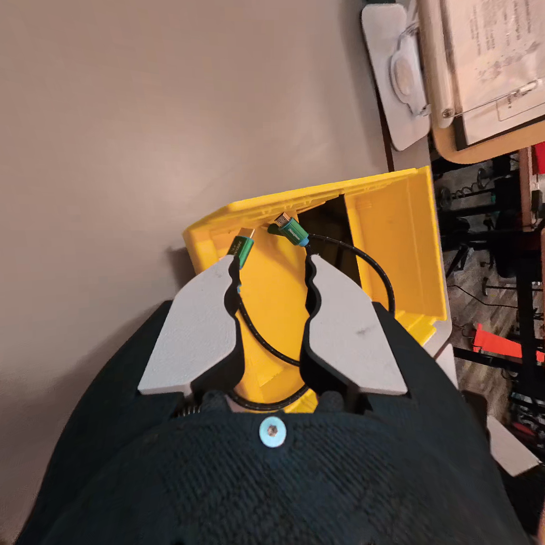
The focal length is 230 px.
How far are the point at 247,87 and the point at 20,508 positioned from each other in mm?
419

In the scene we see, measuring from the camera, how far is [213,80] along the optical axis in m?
0.236

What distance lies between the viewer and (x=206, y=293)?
0.316 ft

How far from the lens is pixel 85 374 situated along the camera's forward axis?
18.4cm

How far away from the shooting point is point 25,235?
16.3 cm

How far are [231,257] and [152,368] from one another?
67 mm

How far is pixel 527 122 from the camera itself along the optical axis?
293 millimetres

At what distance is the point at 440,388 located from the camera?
0.062m

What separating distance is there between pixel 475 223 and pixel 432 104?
2185mm

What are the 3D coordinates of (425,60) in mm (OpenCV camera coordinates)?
(204, -282, 304)

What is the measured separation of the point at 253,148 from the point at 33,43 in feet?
0.593

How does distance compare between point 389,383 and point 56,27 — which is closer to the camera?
point 389,383

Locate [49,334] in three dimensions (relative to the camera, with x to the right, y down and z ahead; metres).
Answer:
(-0.167, 0.046, 0.171)

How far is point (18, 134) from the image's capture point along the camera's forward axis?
0.525 feet

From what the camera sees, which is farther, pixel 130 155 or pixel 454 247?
pixel 454 247

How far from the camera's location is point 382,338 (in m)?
0.077

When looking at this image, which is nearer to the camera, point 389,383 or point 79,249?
point 389,383

